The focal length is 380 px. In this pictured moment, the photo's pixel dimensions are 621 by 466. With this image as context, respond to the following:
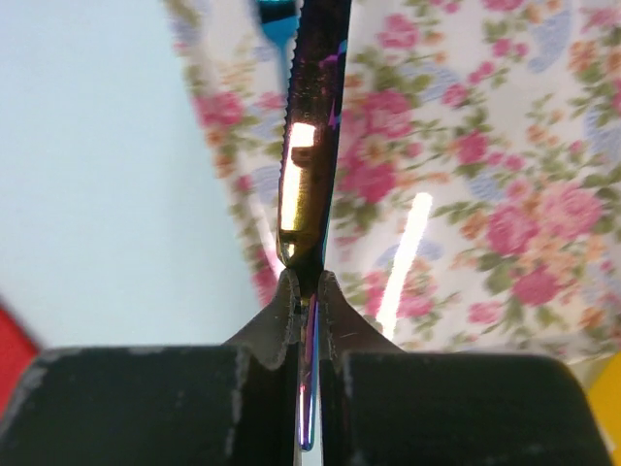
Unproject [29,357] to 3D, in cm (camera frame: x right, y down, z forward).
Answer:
(-22.0, 9.4, 28.9)

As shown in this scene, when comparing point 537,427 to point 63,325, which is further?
point 63,325

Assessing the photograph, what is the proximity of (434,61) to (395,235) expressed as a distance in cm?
9.8

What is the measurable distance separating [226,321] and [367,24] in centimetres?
20.2

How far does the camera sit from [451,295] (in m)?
0.235

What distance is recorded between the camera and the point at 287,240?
14.1 centimetres

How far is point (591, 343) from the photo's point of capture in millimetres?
227

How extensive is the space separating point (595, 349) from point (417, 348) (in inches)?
4.10

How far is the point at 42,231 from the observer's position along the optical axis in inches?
10.25

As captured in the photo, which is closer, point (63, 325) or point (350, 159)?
point (350, 159)

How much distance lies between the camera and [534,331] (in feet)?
0.772

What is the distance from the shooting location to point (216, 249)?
0.812 ft

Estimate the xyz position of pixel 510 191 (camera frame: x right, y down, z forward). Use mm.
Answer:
(111, -25, 213)

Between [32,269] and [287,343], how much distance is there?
0.274m

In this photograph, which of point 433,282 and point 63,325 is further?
point 63,325

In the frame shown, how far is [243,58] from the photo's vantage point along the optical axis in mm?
211

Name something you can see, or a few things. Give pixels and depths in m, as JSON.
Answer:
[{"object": "floral cloth", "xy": [485, 194], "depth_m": 0.215}, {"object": "knife", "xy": [312, 127], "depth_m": 0.128}]

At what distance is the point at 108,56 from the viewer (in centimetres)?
22.1
